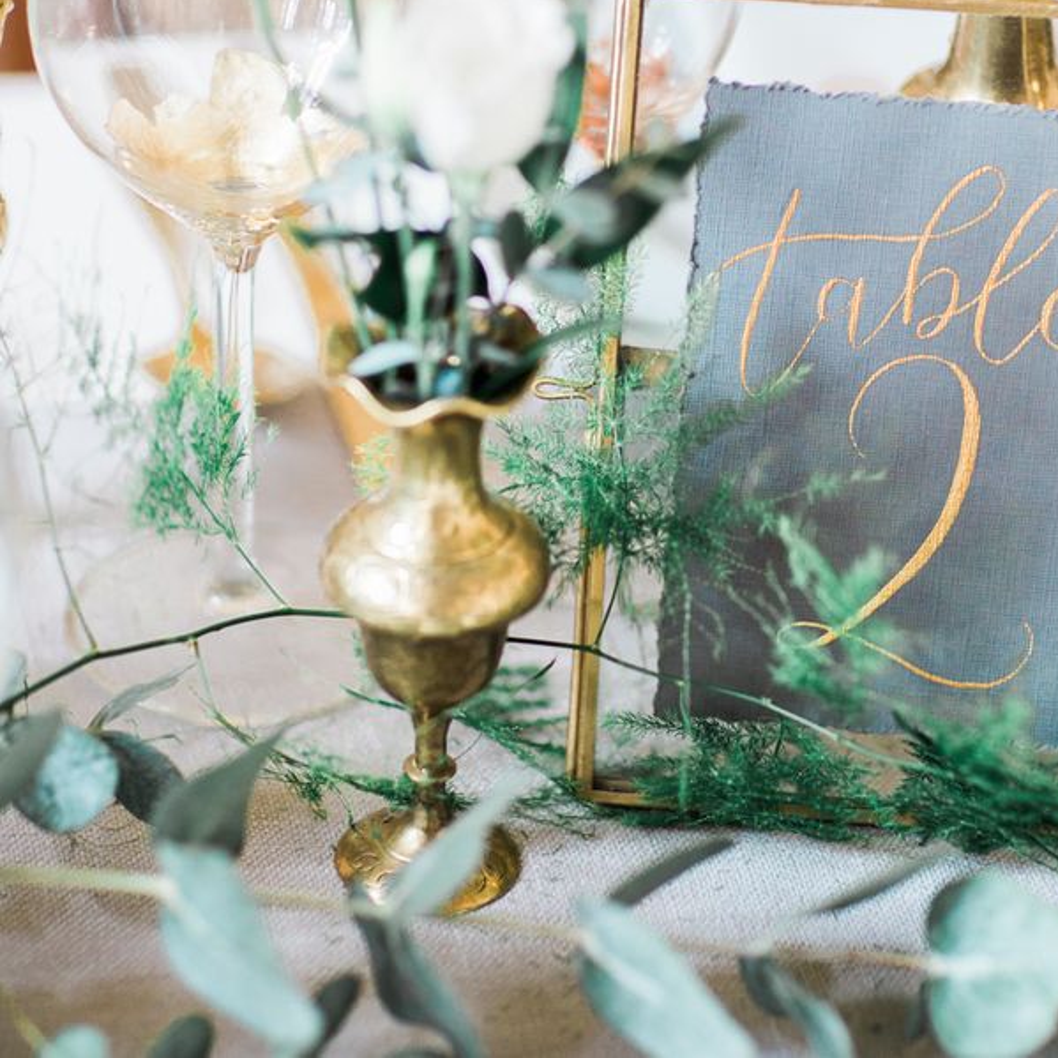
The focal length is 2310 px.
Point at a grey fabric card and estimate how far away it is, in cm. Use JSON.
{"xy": [928, 385], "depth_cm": 60.1}
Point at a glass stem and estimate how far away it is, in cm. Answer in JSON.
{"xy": [244, 421], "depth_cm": 66.1}
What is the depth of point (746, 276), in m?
0.60
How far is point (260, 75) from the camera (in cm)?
65.6
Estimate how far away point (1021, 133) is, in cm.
59.9
